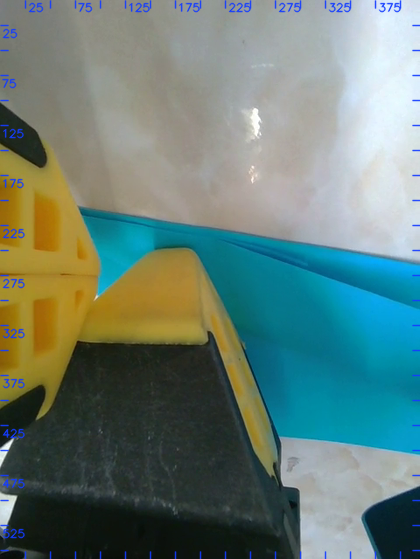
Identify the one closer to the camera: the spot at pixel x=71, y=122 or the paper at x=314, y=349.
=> the spot at pixel x=71, y=122
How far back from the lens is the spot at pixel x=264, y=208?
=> 96 mm or so.
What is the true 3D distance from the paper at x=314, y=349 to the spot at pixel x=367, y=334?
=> Straight line: 19 mm.
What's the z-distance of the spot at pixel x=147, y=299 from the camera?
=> 84 mm or so.
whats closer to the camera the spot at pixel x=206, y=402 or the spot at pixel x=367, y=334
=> The spot at pixel x=206, y=402 is closer.
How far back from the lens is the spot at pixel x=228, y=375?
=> I'd say 76 mm.
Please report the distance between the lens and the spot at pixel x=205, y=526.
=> The camera is 65 mm from the spot at pixel x=205, y=526.
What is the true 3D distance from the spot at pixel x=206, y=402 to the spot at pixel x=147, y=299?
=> Just about 29 mm.
